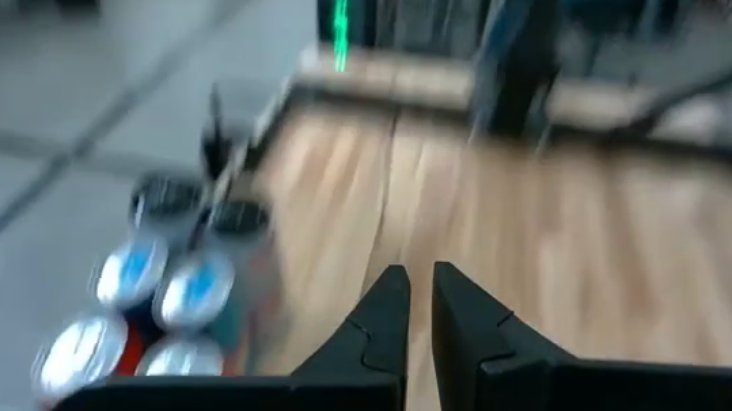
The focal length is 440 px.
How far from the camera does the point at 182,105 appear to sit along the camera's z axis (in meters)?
2.25

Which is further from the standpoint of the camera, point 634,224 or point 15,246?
point 15,246

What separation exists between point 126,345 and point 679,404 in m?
0.32

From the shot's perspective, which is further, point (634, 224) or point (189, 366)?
point (634, 224)

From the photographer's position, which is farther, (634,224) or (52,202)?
(52,202)

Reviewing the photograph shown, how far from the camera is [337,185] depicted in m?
0.64

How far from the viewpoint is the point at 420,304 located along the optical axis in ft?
0.30

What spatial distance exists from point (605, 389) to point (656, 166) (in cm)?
78.1

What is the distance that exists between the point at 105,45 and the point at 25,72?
17.89 inches

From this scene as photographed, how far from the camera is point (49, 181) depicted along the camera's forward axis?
1.84 m

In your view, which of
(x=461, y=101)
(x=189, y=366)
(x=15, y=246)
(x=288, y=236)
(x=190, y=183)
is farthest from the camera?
(x=15, y=246)

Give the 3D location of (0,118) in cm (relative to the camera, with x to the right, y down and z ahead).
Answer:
(-178.2, -42.3, 214.0)

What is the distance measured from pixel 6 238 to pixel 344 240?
1704 mm

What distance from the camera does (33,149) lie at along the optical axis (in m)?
1.98

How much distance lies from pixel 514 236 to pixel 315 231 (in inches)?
10.25

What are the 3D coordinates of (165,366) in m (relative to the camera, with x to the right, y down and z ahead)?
(-0.125, 0.101, 0.271)

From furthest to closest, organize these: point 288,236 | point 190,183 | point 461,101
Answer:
1. point 461,101
2. point 288,236
3. point 190,183

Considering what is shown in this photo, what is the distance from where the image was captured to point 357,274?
0.48 m

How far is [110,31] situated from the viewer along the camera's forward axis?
9.145 feet

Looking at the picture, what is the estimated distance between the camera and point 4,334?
134.3cm

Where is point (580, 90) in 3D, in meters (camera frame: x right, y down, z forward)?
(0.394, -0.212, 0.803)

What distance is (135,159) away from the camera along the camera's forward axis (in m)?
1.95

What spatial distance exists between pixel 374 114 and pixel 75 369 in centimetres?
58.7
